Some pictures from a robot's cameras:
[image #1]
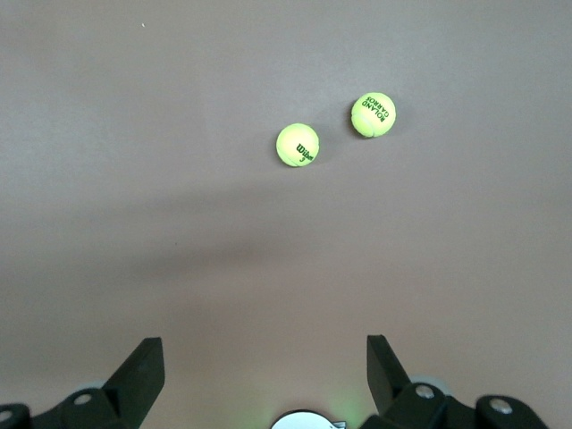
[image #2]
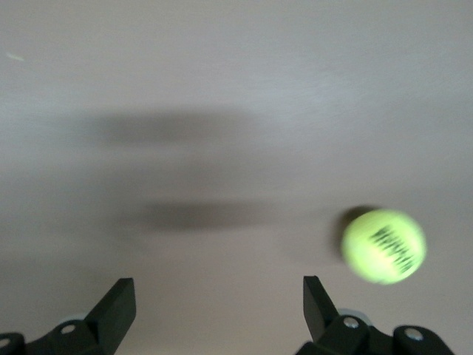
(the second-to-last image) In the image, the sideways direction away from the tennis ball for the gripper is left.
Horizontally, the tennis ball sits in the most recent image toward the right.
